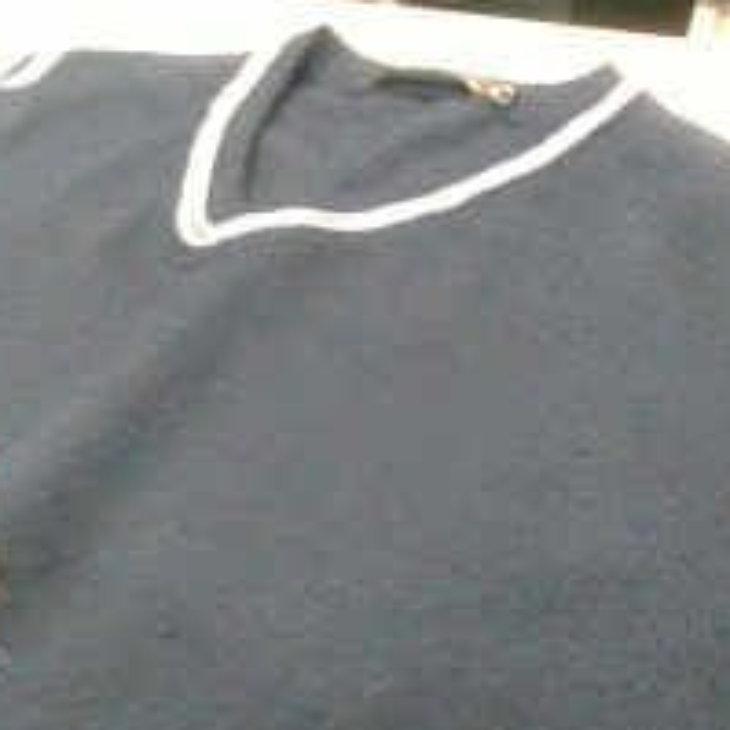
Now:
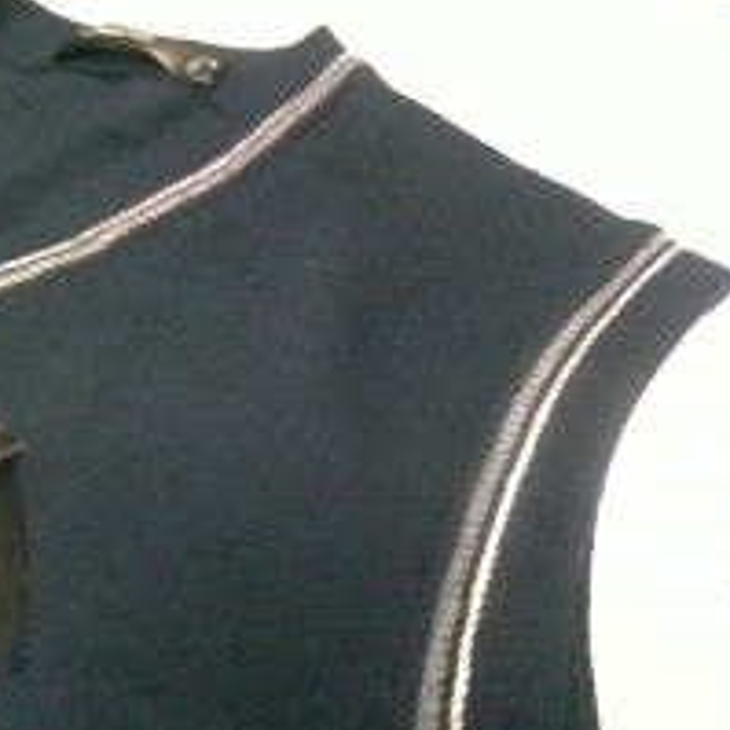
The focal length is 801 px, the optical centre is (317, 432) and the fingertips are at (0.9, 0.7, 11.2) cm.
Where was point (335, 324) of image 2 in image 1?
[659, 255]
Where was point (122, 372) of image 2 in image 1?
[496, 278]
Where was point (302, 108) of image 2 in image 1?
[599, 117]
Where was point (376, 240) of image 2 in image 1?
[674, 206]
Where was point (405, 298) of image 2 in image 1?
[710, 242]
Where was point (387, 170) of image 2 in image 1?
[673, 162]
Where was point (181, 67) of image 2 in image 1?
[485, 92]
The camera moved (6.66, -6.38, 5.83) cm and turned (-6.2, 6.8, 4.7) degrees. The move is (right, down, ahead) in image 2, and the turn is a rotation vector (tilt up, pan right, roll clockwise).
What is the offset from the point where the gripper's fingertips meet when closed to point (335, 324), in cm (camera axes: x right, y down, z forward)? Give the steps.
Same point in image 1: (659, 255)
Lens distortion: small
Corrected for the turn = (659, 255) rotated by (6.2, -6.8, -4.7) degrees = (542, 147)
Shift in x = 542 − 335 = 207 px
Pixels from centre = 542 − 317 = 225 px
Depth = (focal length × move right − pixels from centre × move ahead) / shift = (801 × 6.66 − 225 × 5.83) / 207 = (5334.66 − 1311.75) / 207 = 4022.91 / 207 = 19.4 cm
Right of the camera = (x − centre x) × depth / focal length = (335 − 317) × 19.4 / 801 = 0.4 cm
Down from the camera = (y − centre y) × depth / focal length = (324 − 432) × 19.4 / 801 = -2.6 cm
From the fingertips = (right, down, depth) − fingertips = (0.4, -2.6, 19.4) − (0.9, 0.7, 11.2) = (-0.5, -3.3, 8.2) cm
Between the fingers? no
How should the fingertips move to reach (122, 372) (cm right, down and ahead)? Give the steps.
Same point in image 1: (496, 278)
Lens distortion: small
Corrected for the turn = (496, 278) rotated by (6.2, -6.8, -4.7) degrees = (385, 179)
Shift in x = 385 − 122 = 263 px
Pixels from centre = 385 − 317 = 68 px
Depth = (focal length × move right − pixels from centre × move ahead) / shift = (801 × 6.66 − 68 × 5.83) / 263 = (5334.66 − 396.44) / 263 = 4938.22 / 263 = 18.8 cm
Right of the camera = (x − centre x) × depth / focal length = (122 − 317) × 18.8 / 801 = -4.6 cm
Down from the camera = (y − centre y) × depth / focal length = (372 − 432) × 18.8 / 801 = -1.4 cm
From the fingertips = (right, down, depth) − fingertips = (-4.6, -1.4, 18.8) − (0.9, 0.7, 11.2) = (-5.5, -2.1, 7.6) cm
Between the fingers? no
